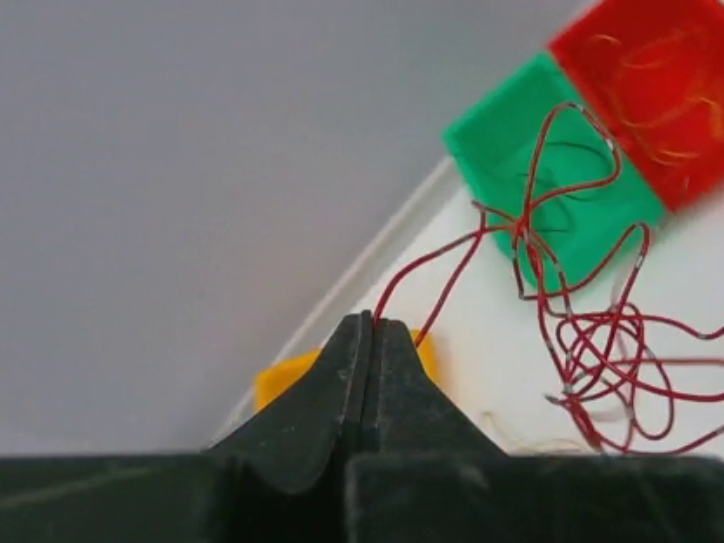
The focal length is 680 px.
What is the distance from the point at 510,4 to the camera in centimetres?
64.1

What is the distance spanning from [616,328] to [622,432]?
8.1 centimetres

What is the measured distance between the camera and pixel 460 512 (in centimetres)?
3.2

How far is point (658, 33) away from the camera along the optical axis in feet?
1.867

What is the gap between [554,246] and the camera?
592mm

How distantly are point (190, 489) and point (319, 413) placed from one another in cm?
5.8

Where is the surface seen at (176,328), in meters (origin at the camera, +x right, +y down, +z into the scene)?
(-0.193, 0.059, 0.728)

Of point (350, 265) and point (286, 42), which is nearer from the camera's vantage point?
point (286, 42)

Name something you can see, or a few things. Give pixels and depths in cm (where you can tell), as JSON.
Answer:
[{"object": "red bin", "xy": [608, 42], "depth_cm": 57.1}, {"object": "red wire", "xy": [608, 350]}]

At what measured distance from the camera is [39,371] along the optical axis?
2.263ft

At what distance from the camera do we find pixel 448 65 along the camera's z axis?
0.657 m

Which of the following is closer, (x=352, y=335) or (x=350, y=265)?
(x=352, y=335)

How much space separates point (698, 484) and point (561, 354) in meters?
0.555

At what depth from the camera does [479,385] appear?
0.605 metres

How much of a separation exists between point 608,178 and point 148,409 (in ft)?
1.820

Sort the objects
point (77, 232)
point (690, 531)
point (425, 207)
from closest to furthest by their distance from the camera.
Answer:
1. point (690, 531)
2. point (77, 232)
3. point (425, 207)

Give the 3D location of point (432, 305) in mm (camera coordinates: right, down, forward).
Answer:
(70, 33, 671)

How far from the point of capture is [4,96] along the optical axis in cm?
51.3
